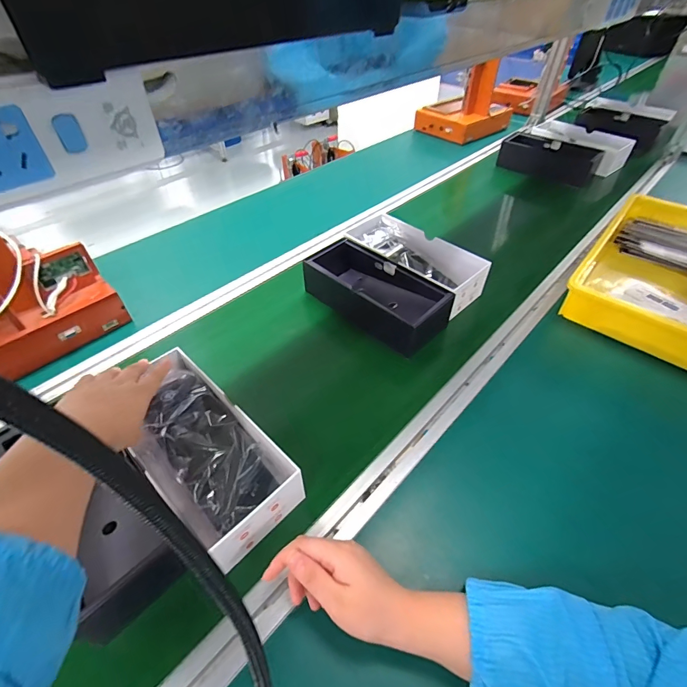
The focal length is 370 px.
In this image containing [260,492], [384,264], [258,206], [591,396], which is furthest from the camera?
[258,206]

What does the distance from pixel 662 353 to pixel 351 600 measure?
0.578 metres

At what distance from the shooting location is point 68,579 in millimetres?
216

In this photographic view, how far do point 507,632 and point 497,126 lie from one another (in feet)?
4.766

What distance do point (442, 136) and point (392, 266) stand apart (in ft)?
2.831

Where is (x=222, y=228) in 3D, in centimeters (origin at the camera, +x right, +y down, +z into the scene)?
(-40.5, -38.7, 125.3)

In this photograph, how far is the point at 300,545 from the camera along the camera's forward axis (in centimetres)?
34.8

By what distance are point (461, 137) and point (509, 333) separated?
0.874m

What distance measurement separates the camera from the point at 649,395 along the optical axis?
55.9 centimetres

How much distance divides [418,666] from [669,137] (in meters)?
1.543

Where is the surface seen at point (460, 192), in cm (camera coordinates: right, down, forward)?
(39.0, -50.3, 124.6)

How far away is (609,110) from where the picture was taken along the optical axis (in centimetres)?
130.3

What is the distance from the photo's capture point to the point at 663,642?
11.37 inches

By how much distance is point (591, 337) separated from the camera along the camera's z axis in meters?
0.624

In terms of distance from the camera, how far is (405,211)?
1.400 metres

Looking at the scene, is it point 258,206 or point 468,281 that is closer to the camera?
point 468,281

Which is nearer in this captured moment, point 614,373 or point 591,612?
point 591,612

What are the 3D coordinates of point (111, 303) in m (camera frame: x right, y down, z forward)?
(-0.393, -0.067, 0.631)

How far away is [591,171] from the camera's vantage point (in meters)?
1.034

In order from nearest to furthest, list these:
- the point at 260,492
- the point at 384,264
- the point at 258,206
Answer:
the point at 260,492 → the point at 384,264 → the point at 258,206

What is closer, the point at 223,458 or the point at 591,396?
the point at 223,458

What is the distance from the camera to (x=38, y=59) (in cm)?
16.5

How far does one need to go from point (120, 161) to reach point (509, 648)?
0.447m
